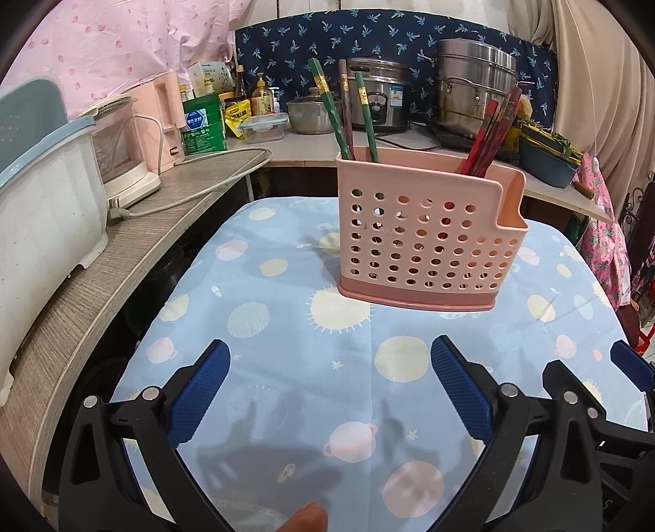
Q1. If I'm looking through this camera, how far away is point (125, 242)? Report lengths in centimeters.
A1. Depth: 26.3 centimeters.

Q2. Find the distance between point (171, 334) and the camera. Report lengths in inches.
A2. About 9.1 inches from the camera.

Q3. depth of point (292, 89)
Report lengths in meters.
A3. 0.924 meters, roughly.

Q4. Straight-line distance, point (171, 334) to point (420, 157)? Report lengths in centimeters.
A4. Close to 31.7 centimeters.

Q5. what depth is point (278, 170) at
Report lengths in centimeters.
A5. Roughly 61.5 centimeters.

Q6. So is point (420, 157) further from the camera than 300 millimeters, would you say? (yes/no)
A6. no

